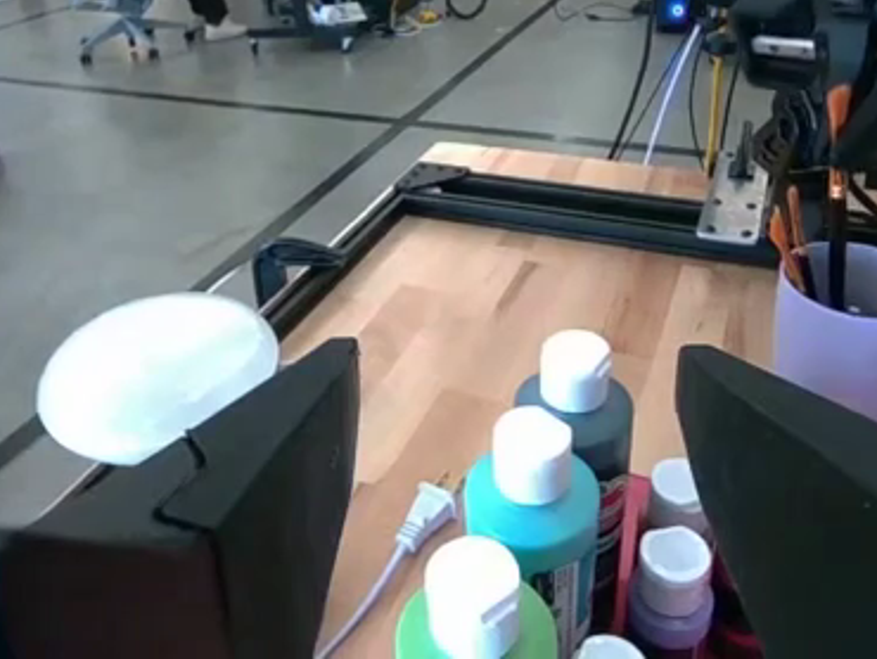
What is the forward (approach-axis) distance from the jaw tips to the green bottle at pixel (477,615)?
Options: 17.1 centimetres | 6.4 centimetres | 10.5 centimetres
6.4 centimetres
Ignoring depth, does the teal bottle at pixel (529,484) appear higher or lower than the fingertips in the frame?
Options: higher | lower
lower
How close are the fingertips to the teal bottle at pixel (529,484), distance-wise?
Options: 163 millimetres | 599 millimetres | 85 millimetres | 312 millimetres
163 millimetres
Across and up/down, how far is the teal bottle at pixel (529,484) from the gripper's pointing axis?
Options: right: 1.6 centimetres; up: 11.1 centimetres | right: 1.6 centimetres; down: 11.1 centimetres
right: 1.6 centimetres; down: 11.1 centimetres
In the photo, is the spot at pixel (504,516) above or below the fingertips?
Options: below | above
below
